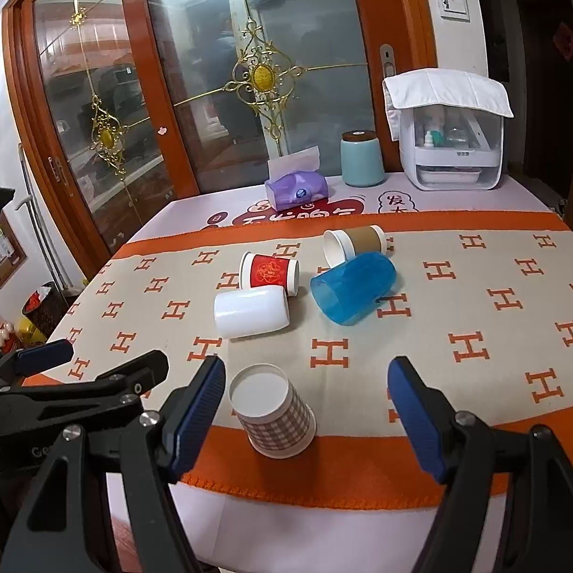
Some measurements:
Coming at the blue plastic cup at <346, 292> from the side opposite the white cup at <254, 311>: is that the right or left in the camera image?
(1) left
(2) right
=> 2
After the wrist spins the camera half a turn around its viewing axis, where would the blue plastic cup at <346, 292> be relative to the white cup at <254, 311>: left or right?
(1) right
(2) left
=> 2
